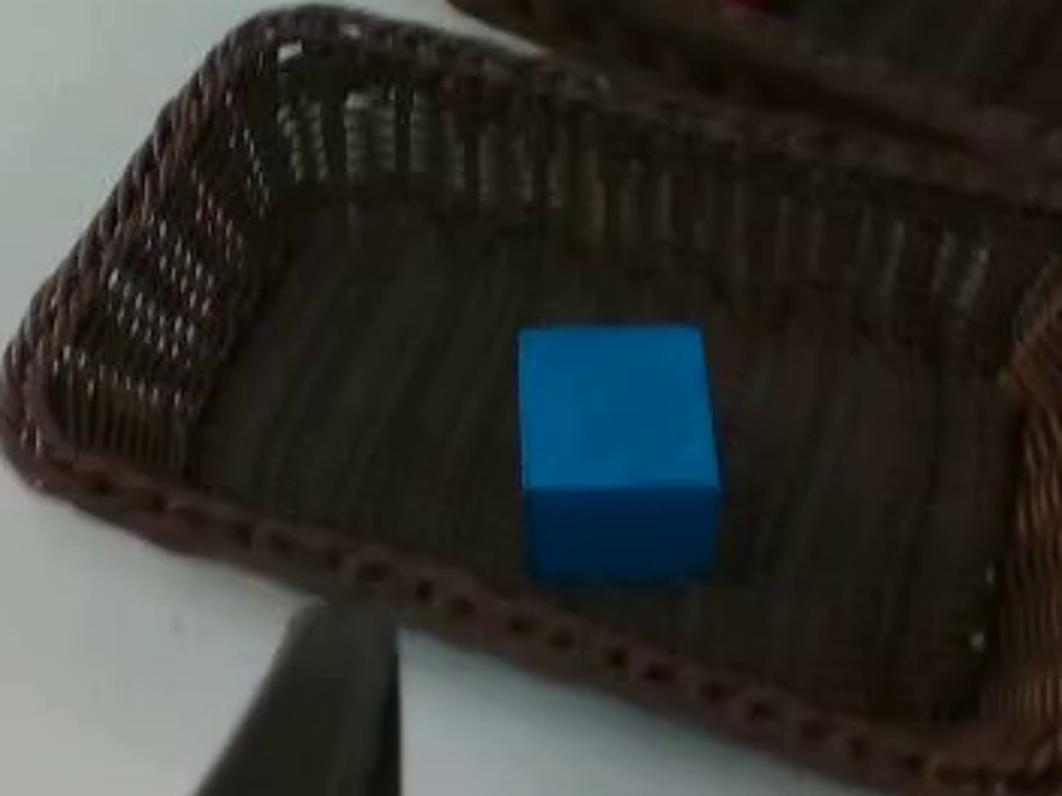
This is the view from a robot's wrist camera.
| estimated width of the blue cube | 5.1 cm |
